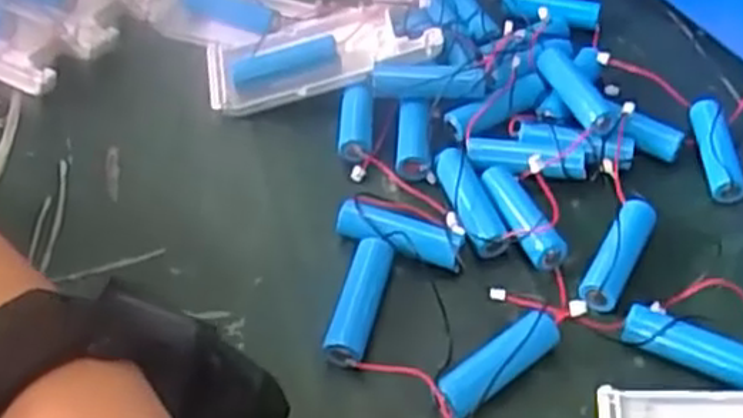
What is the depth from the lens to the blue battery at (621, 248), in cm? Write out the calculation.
Edge pixels: (644, 200), (589, 310)
True span across the line of sight ≈ 4.7 cm
Span in pixels = √((644 - 589)² + (310 - 200)²) = 123 px
Focal length ≈ 920 px
Depth = focal length · true span / span in pixels = 920 · 4.7 / 123 = 35.2 cm
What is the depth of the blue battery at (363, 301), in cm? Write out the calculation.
Edge pixels: (380, 237), (338, 364)
True span across the line of sight ≈ 4.8 cm
Span in pixels = √((380 - 338)² + (364 - 237)²) = 134 px
Depth = focal length · true span / span in pixels = 920 · 4.8 / 134 = 33.0 cm
